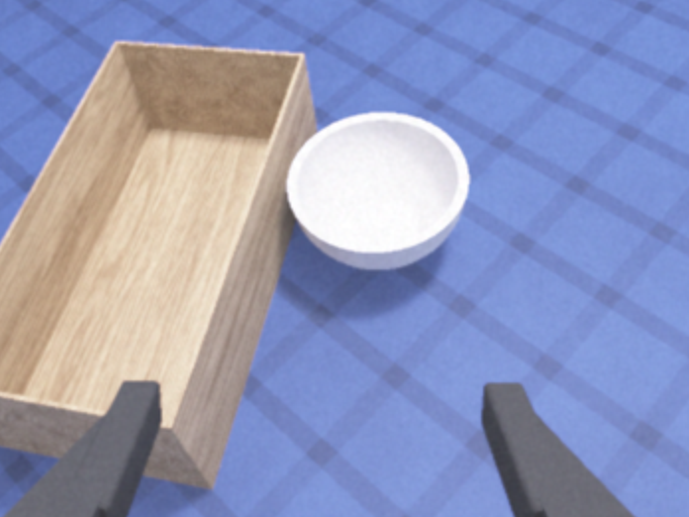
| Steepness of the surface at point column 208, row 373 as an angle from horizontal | 90° |
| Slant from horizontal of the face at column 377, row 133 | 80° |
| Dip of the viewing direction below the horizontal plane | 55° |
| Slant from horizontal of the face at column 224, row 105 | 90° |
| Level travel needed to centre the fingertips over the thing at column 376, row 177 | 20.5 centimeters |
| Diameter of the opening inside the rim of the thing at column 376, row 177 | 8.7 centimeters |
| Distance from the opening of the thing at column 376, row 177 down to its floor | 4.4 centimeters |
